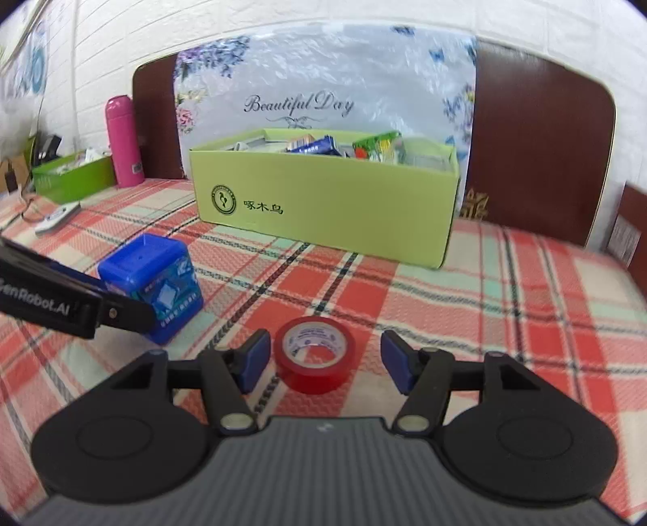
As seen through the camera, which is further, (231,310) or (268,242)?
(268,242)

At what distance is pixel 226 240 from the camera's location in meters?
0.305

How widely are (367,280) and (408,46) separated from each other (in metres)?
0.298

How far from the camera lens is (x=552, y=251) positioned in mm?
285

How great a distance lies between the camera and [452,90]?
0.998 ft

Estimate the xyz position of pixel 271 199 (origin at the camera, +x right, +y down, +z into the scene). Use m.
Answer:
(-0.052, -0.061, 0.287)

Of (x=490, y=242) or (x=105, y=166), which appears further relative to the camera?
(x=105, y=166)

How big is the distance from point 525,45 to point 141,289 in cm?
48.7

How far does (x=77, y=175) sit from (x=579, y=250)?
865mm

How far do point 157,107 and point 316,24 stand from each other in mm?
351

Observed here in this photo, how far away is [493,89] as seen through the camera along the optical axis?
0.928 feet

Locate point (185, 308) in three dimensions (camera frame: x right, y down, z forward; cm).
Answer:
(-9.8, 3.3, 19.6)

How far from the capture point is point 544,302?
217 mm

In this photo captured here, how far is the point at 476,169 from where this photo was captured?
0.341 meters

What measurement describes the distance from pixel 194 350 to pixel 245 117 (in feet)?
1.229

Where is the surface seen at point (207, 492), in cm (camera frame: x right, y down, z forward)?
(-1.9, 3.7, 3.5)

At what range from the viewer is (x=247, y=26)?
0.364m

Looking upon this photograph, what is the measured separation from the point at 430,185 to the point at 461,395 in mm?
155

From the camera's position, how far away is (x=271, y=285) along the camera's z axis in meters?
0.242

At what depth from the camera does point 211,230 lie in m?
0.322

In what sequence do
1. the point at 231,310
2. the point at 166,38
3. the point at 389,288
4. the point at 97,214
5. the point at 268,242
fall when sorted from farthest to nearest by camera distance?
the point at 166,38, the point at 97,214, the point at 268,242, the point at 389,288, the point at 231,310

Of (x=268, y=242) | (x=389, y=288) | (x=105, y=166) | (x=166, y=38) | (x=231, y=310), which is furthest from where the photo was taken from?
(x=105, y=166)
